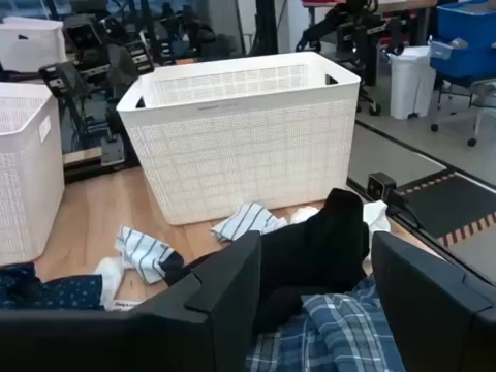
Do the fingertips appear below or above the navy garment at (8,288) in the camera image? above
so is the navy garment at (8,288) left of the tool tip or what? yes
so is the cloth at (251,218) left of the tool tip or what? yes
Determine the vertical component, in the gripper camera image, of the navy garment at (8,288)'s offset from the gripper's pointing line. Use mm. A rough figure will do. 177 down
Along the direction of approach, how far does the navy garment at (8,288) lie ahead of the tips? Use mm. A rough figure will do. 214
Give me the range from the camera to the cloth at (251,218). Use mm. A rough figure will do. 545
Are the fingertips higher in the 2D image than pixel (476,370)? yes
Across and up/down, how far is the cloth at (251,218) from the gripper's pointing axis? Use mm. 71 left; 176 down
